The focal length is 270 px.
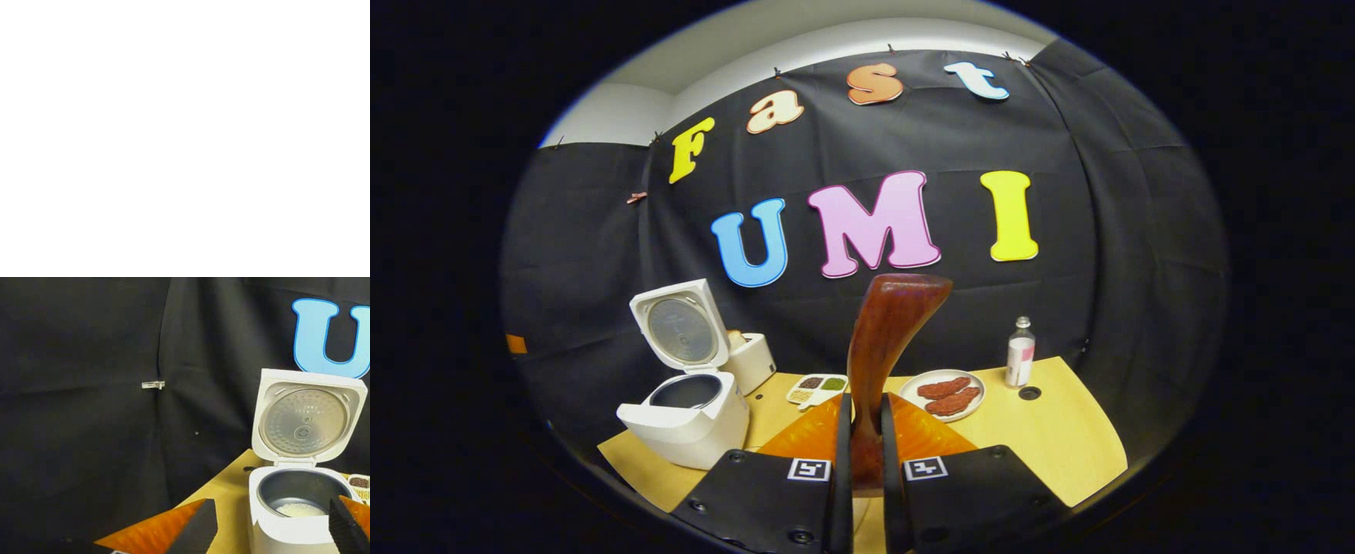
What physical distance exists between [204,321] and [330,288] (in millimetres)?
490

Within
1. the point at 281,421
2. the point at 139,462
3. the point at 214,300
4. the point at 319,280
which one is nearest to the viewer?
the point at 281,421

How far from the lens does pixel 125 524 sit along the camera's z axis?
3.656 feet

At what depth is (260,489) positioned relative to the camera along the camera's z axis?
20.85 inches

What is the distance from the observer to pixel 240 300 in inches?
33.06

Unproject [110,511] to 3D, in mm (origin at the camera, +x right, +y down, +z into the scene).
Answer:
(-352, 465, 1040)

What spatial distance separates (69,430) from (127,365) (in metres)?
0.342

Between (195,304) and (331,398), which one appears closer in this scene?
(331,398)

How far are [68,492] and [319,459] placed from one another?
2.772ft

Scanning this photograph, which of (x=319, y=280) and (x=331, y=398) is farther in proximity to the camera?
(x=319, y=280)

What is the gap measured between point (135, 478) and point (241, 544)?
0.684 m

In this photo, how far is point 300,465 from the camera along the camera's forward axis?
0.591 metres

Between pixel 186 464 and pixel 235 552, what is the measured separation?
0.702m

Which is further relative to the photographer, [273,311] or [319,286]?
[273,311]

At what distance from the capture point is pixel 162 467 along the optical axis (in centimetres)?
124.6

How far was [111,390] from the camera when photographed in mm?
924

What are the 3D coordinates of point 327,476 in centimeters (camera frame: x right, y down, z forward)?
(32.3, 17.6, 54.0)

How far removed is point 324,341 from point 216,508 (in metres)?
0.683

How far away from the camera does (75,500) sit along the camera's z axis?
889 millimetres

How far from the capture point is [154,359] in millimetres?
1038

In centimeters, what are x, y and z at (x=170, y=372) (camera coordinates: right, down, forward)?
(-6.5, -19.5, 106.4)

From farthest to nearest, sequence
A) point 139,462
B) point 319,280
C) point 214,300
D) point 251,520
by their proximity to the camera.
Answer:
1. point 139,462
2. point 214,300
3. point 319,280
4. point 251,520

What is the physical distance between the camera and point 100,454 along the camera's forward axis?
954mm
